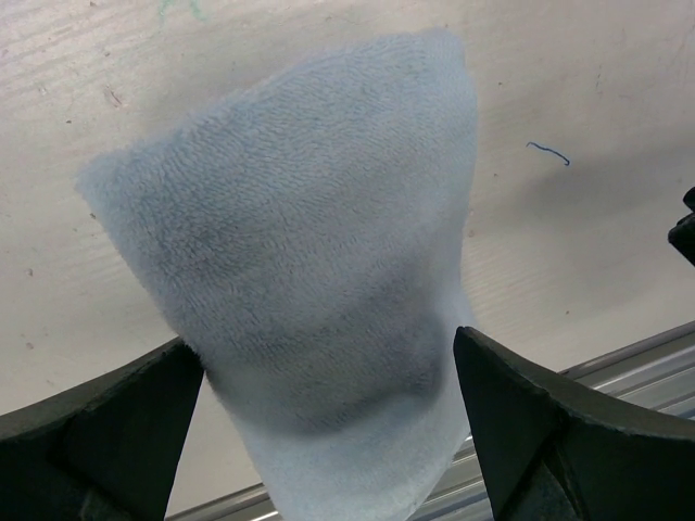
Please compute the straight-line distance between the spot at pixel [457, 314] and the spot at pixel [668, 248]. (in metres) 0.120 m
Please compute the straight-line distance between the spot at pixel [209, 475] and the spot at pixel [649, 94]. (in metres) 0.287 m
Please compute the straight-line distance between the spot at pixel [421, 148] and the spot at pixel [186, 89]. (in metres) 0.084 m
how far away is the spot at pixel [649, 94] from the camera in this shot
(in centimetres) 17.7 cm
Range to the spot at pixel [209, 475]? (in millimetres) 235 mm
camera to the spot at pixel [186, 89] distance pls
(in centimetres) 14.5 cm
